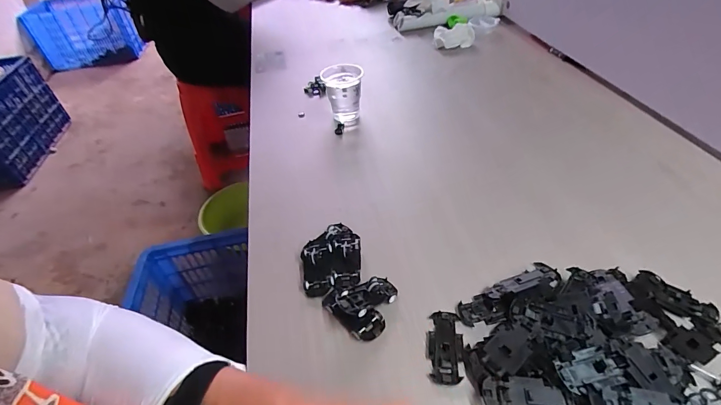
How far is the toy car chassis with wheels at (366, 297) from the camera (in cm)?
35.7
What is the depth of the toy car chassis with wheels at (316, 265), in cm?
39.1
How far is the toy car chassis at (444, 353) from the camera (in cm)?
32.7
